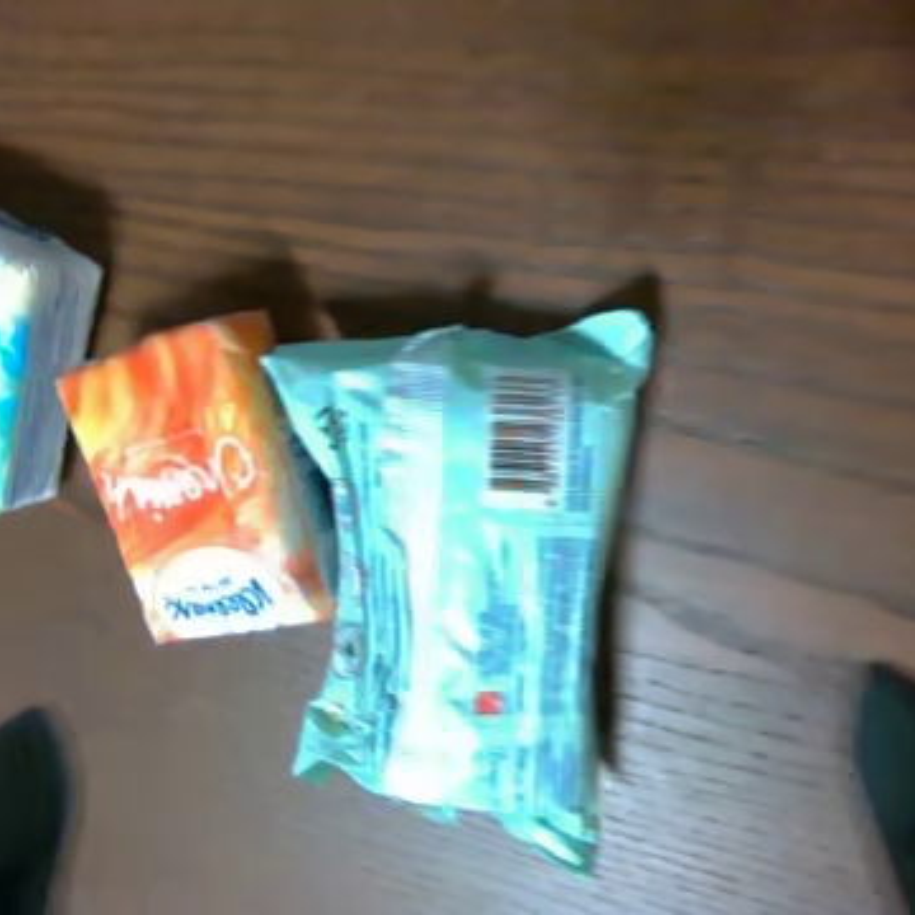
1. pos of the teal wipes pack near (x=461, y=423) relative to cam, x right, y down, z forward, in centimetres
(0.5, -0.6, 16.6)
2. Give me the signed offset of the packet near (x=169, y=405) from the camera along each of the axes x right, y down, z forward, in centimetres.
(-6.2, -1.1, 19.2)
